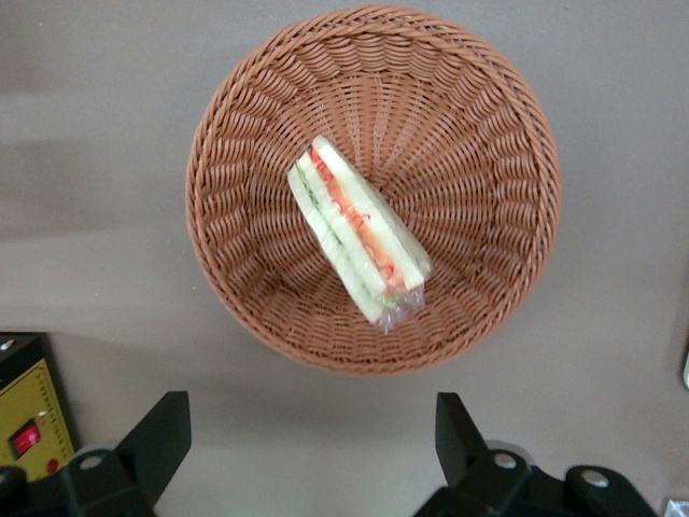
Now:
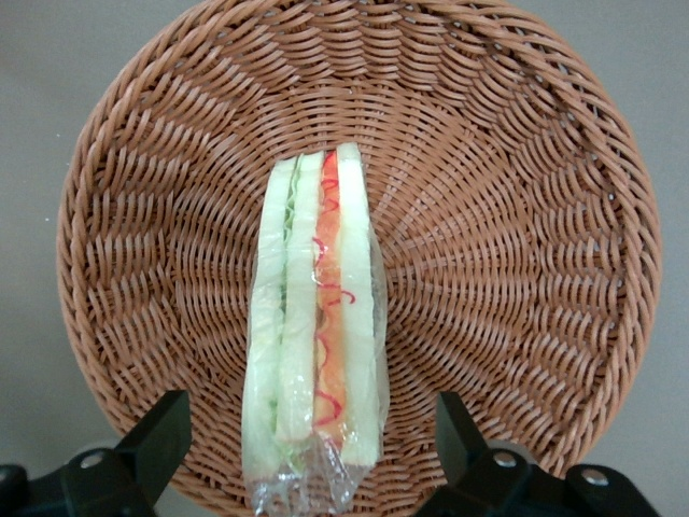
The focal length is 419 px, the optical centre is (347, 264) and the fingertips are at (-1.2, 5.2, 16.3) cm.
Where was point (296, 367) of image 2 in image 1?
[361, 263]
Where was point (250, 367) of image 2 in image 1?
[343, 278]
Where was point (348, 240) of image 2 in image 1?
[348, 189]
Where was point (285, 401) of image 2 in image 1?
[366, 280]
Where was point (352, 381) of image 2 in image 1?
[390, 252]
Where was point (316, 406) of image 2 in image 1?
[382, 274]
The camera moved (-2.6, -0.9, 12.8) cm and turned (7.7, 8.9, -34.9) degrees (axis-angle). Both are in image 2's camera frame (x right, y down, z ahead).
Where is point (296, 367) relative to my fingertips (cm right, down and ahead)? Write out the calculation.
Match in image 1: (361, 263)
Lens distortion: small
With the camera's turn undone = (361, 263) rotated by (-7.7, -8.9, 34.9) degrees = (281, 305)
Disparity in y = 305 - 367 = -62 px
Pixels from centre = 305 - 264 = 41 px
Depth = (focal length * move down - pixels from centre * move ahead) / disparity = (419 * (-0.9) - 41 * 12.8) / (-62) = (-377.1 - 524.8) / (-62) = -901.9 / (-62) = 14.5 cm
Right of the camera = (x - centre x) * depth / focal length = (296 - 347) * 14.5 / 419 = -1.8 cm
Down from the camera = (y - centre y) * depth / focal length = (367 - 264) * 14.5 / 419 = 3.6 cm
From the fingertips = (right, down, depth) - fingertips = (-1.8, 3.6, 14.5) - (-1.2, 5.2, 16.3) = (-0.6, -1.6, -1.8) cm
Is that point where the fingertips would close? no
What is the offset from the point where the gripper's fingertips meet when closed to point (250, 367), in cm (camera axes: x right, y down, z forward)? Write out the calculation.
Match in image 1: (343, 278)
Lens distortion: small
With the camera's turn undone = (343, 278) rotated by (-7.7, -8.9, 34.9) degrees = (256, 308)
Disparity in y = 308 - 367 = -59 px
Pixels from centre = 308 - 264 = 44 px
Depth = (focal length * move down - pixels from centre * move ahead) / disparity = (419 * (-0.9) - 44 * 12.8) / (-59) = (-377.1 - 563.2) / (-59) = -940.3 / (-59) = 15.9 cm
Right of the camera = (x - centre x) * depth / focal length = (250 - 347) * 15.9 / 419 = -3.7 cm
Down from the camera = (y - centre y) * depth / focal length = (367 - 264) * 15.9 / 419 = 3.9 cm
From the fingertips = (right, down, depth) - fingertips = (-3.7, 3.9, 15.9) - (-1.2, 5.2, 16.3) = (-2.5, -1.3, -0.4) cm
Is that point where the fingertips would close? maybe
